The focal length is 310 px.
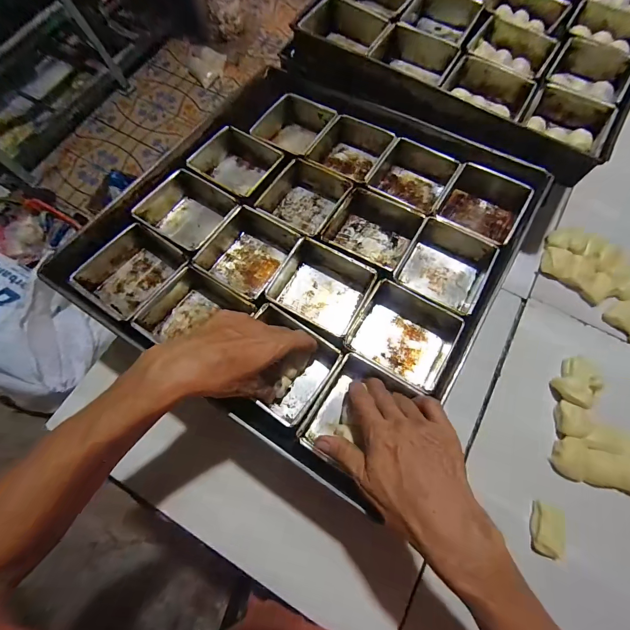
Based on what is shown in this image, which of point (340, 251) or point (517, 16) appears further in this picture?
point (517, 16)

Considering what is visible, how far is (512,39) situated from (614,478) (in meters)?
0.642

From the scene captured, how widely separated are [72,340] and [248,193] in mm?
1085

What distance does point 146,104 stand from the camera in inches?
73.66

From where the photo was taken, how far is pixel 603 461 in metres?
0.391

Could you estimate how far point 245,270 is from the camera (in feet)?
1.409

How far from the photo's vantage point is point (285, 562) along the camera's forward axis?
379mm

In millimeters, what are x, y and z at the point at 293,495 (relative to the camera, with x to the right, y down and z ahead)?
(-35, 287, 499)

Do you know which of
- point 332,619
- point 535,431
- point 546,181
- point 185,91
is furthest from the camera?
point 185,91

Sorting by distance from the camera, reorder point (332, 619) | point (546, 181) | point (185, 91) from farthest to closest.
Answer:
point (185, 91) > point (546, 181) > point (332, 619)

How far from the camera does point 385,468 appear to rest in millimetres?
253

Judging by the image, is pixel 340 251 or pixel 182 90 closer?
pixel 340 251

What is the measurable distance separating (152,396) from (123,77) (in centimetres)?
259.1

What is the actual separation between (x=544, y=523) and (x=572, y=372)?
0.642 feet

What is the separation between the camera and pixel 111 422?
9.18 inches

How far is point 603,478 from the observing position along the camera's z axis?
38.7 cm

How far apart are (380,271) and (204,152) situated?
323mm

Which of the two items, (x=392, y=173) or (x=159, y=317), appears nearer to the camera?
(x=159, y=317)

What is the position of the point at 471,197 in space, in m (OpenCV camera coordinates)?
(0.234, -0.176, 0.467)

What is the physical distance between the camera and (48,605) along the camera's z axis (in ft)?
2.184

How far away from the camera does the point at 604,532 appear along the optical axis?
56.2cm

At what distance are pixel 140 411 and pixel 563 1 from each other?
79.6cm

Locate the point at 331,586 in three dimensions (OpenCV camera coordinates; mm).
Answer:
(19, 319, 368)
